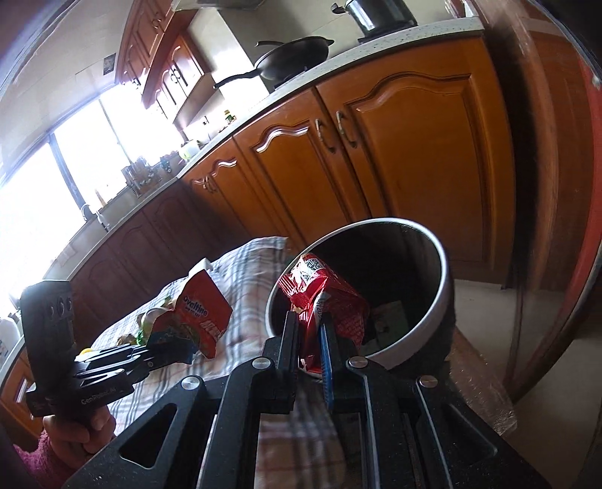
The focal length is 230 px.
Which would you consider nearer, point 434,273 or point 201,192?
point 434,273

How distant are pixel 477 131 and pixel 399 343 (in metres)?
0.49

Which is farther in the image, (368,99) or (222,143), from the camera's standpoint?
(222,143)

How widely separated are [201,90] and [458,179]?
5.426 ft

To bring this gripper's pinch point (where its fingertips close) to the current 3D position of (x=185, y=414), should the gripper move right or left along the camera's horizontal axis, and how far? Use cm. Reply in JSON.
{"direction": "left", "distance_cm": 3.6}

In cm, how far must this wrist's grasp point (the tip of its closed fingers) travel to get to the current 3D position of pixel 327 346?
4.1

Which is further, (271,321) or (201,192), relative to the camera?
(201,192)

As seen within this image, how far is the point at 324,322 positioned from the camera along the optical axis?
0.11 meters

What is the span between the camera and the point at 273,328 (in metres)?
0.23

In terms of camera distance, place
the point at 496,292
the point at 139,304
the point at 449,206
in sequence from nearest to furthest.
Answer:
the point at 449,206
the point at 496,292
the point at 139,304

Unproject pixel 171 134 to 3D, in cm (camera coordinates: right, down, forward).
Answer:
(-139.7, -129.0, 186.0)

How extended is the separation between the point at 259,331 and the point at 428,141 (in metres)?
0.53

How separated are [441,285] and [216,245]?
1.75m

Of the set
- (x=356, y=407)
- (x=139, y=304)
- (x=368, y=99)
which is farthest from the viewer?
(x=139, y=304)

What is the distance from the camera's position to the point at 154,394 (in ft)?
0.82

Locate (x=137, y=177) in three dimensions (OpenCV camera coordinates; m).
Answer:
(-1.424, -0.679, 1.490)

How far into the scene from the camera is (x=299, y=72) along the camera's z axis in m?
0.67

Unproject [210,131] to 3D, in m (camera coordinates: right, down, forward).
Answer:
(-0.853, -1.135, 1.728)

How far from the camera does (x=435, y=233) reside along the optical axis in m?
0.61

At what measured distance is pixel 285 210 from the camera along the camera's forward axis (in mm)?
980

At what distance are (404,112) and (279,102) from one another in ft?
1.23

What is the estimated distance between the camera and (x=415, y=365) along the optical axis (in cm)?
16.2

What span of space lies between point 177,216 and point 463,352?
5.751ft

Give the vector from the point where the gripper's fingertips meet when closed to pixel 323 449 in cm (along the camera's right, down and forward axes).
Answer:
(1.4, 12.5, 1.7)

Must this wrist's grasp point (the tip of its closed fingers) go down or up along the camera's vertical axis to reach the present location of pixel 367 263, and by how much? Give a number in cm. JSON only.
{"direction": "up", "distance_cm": 2.9}

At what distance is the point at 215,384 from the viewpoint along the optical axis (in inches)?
2.77

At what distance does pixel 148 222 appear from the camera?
1.34 m
